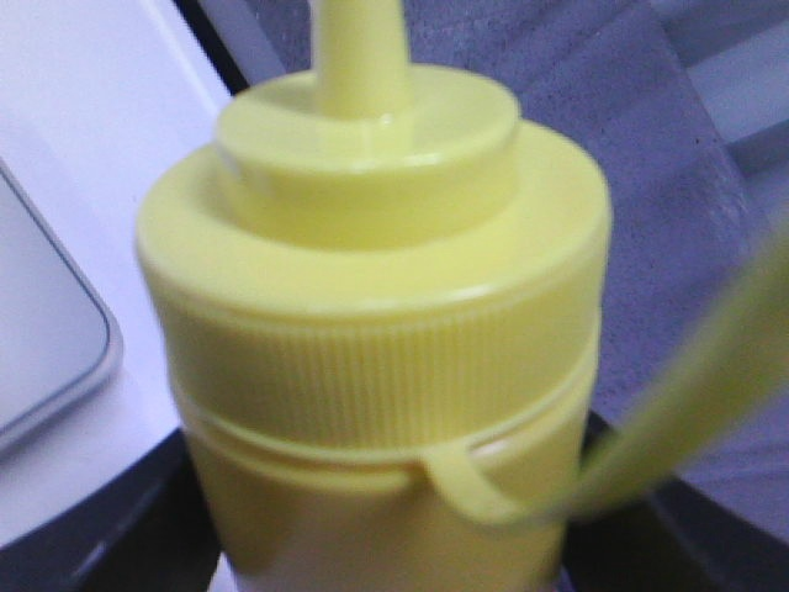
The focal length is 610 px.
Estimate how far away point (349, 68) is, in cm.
7.2
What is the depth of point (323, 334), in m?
0.062
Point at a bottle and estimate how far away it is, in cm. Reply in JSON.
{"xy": [374, 265], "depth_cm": 6.7}
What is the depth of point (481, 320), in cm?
6.4
